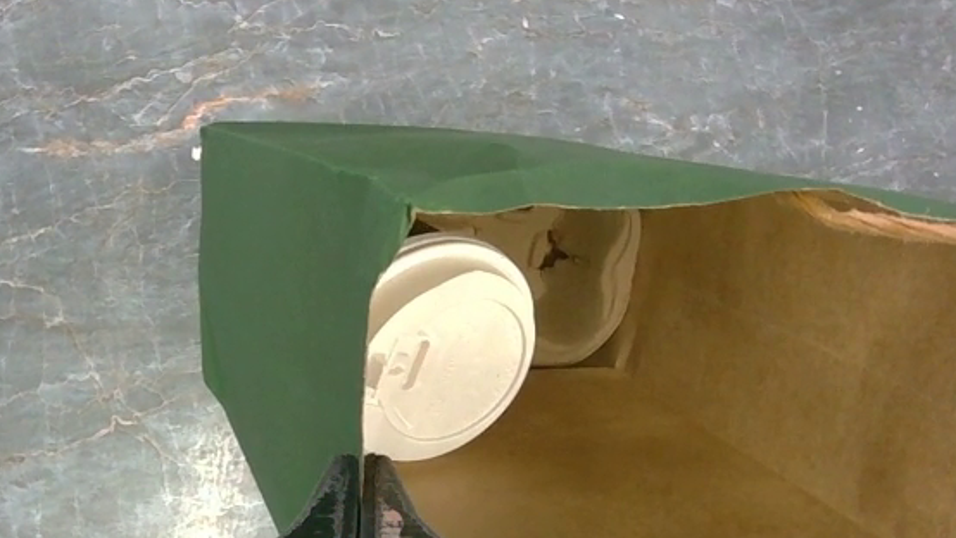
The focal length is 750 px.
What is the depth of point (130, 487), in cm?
41.7
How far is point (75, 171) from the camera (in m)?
0.43
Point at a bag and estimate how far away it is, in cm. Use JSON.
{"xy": [808, 447], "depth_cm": 28.7}
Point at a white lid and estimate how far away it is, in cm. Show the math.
Position in the image: (452, 326)
Endpoints: (444, 452), (456, 236)
Size in pixels = √((456 - 444)² + (452 - 236)²) = 216 px
True size ≈ 7.7 cm
Distance from the camera = focal length · true size / size in pixels = 750 · 7.7 / 216 = 26.7 cm
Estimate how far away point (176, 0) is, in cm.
44.5
